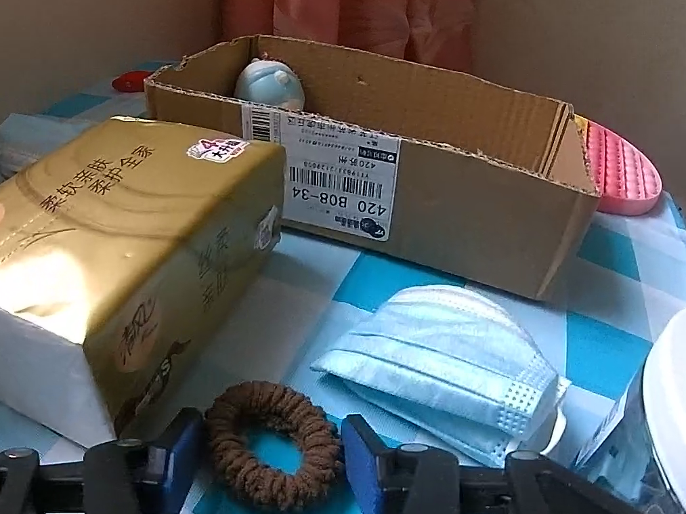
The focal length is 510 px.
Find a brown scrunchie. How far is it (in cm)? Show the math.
Location: (277, 405)
Edge pixels: (217, 399), (326, 492)
Span in the image = sqrt((326 - 217)**2 + (492 - 399)**2) = 143 px
True span ~ 4.5 cm
Distance from the camera = focal length * true span / span in the image = 510 * 4.5 / 143 = 16.0 cm
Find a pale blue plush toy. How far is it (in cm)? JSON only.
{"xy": [265, 82], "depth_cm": 30.4}
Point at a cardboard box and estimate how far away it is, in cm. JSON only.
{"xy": [477, 185], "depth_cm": 20.3}
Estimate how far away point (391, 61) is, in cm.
30.3
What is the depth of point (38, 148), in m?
0.279
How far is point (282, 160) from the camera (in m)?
0.211
